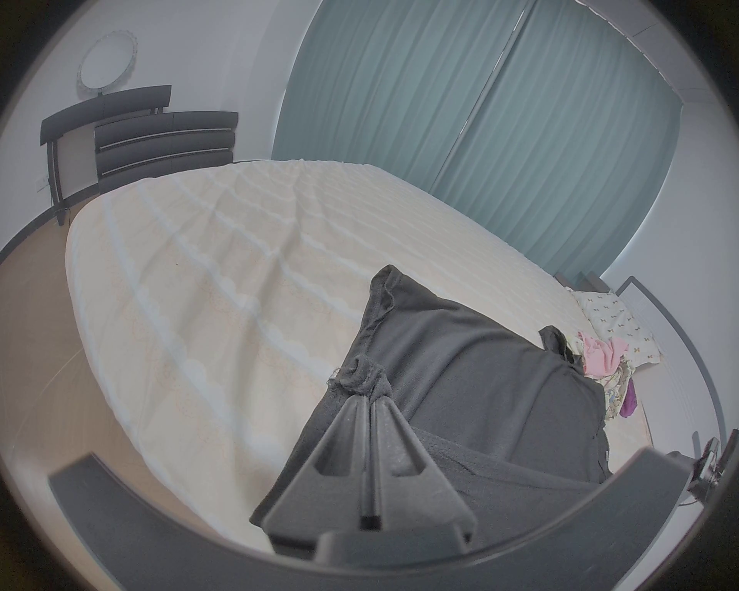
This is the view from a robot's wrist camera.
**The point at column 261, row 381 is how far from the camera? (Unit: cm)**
About 13.5 centimeters

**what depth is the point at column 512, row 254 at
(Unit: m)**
About 0.888 meters

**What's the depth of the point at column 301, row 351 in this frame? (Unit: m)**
About 0.168 meters

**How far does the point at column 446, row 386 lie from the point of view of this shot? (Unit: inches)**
About 7.2 inches

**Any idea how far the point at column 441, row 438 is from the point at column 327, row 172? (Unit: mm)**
About 771 millimeters

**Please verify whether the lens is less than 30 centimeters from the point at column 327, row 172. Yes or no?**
No

